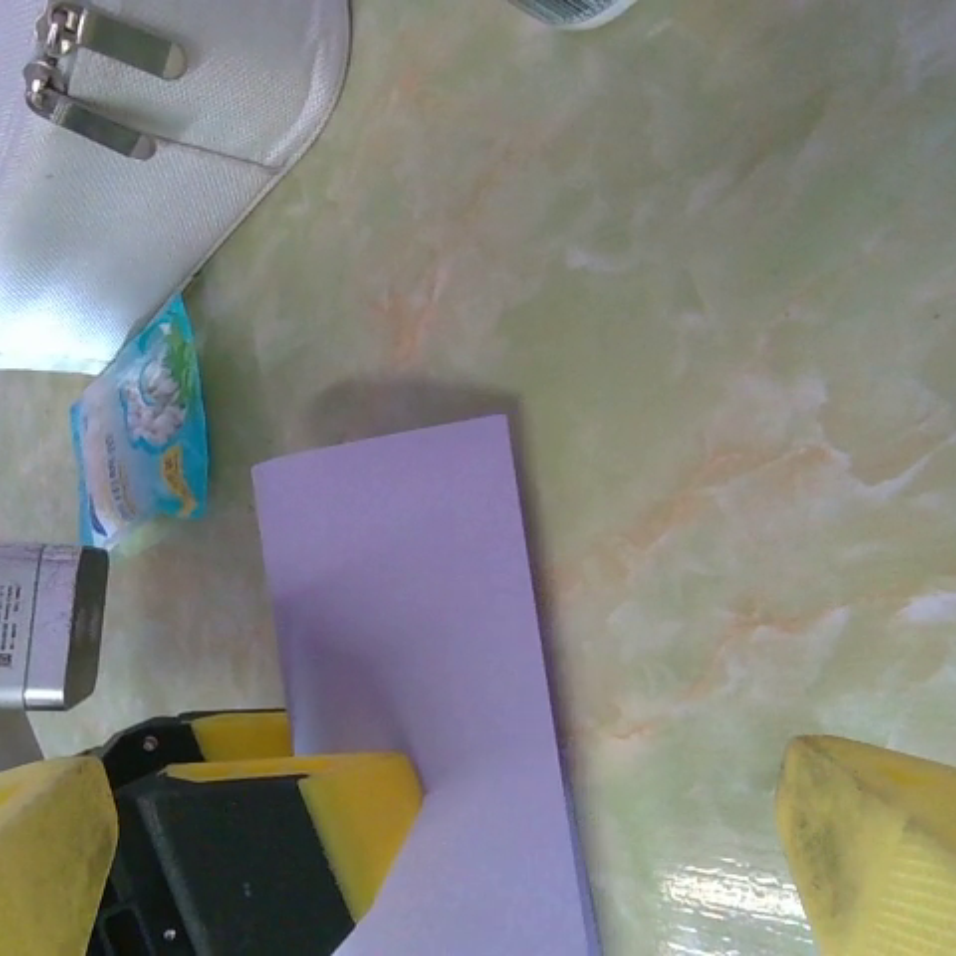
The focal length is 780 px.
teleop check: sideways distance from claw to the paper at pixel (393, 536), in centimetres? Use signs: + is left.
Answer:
+1.2
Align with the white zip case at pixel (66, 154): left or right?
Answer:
left
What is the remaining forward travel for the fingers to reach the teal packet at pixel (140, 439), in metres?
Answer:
0.242
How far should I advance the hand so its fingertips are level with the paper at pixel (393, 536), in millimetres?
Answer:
124
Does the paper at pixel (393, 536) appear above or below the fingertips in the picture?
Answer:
above
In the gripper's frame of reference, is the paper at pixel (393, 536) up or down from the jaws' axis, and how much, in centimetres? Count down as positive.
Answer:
+3.5
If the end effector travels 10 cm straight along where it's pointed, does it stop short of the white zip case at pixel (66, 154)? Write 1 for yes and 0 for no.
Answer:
1
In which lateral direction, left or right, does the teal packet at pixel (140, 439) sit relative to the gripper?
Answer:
left
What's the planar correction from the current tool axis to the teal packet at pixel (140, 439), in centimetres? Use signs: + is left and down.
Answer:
[+12.6, +5.2]
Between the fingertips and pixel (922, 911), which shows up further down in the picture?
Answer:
pixel (922, 911)
